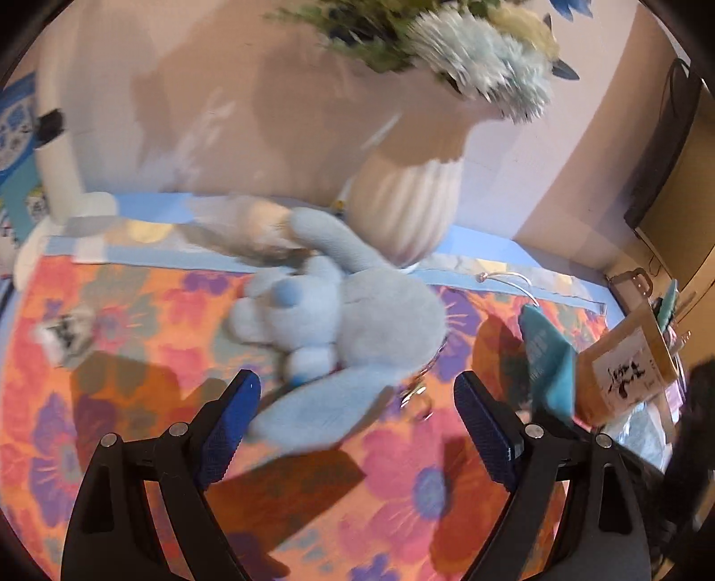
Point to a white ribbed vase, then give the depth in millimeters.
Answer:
(407, 201), 183 millimeters

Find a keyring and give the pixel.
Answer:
[418, 393]

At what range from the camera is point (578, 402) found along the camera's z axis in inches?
7.95

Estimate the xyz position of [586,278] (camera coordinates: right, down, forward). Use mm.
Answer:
(479, -42, 421)

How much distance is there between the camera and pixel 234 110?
0.200m

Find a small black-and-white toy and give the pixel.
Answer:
[66, 333]

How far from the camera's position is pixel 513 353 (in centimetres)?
22.3

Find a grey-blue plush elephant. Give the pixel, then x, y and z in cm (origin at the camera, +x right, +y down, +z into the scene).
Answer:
(348, 326), at (-0.4, 1.5, 15.1)

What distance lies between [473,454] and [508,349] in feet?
0.355

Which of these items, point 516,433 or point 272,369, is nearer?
point 516,433

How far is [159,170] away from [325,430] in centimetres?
30.9

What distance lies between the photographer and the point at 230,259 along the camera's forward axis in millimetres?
204

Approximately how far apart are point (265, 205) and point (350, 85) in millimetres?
143

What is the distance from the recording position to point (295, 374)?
146mm

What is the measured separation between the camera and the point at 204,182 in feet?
0.839

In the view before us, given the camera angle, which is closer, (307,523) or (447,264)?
(307,523)

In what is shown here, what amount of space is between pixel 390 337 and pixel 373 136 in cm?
21.2

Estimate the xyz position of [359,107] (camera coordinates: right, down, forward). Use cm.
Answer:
(0.4, -18.4, 21.9)

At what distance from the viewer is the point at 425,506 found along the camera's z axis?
130mm

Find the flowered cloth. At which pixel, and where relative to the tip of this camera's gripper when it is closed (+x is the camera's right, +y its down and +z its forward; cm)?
[402,469], offset (2.9, 6.9, 1.2)

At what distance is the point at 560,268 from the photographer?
39.1 cm

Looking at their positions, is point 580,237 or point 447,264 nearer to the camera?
point 447,264
